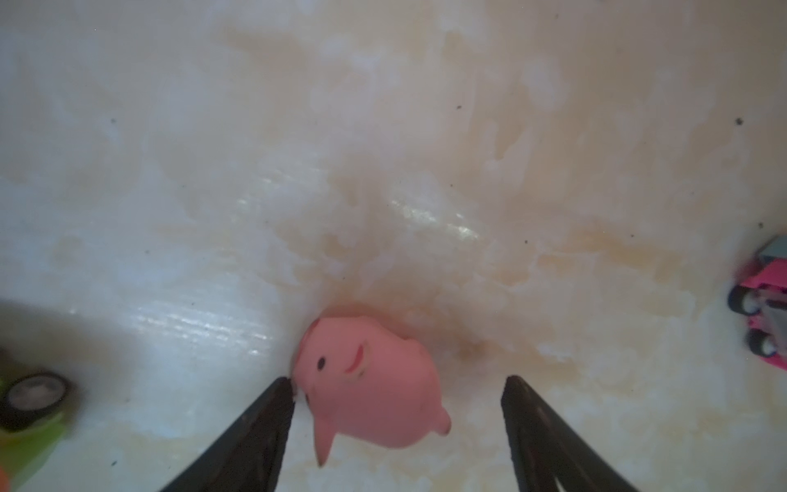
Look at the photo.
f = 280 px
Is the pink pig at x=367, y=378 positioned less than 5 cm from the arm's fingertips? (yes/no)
Yes
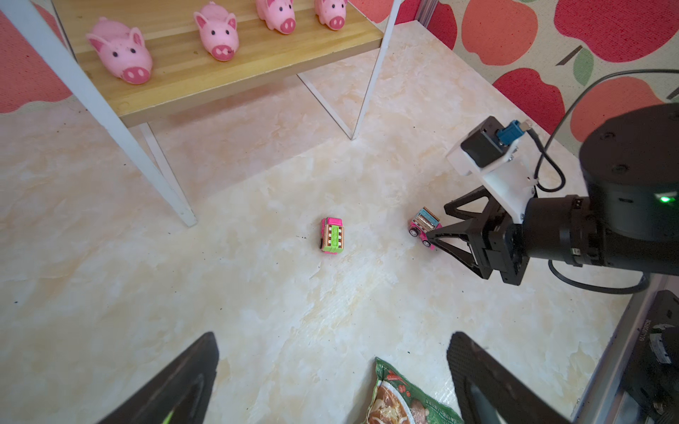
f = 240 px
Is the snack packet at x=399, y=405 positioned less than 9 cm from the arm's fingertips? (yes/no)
No
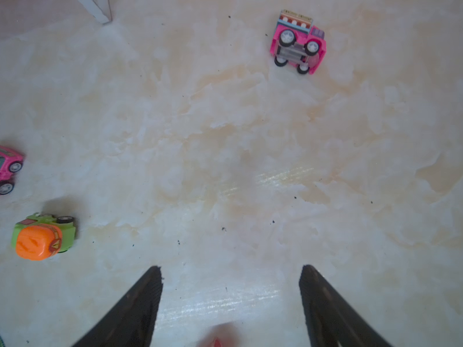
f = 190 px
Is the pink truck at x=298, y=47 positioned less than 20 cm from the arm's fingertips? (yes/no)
Yes
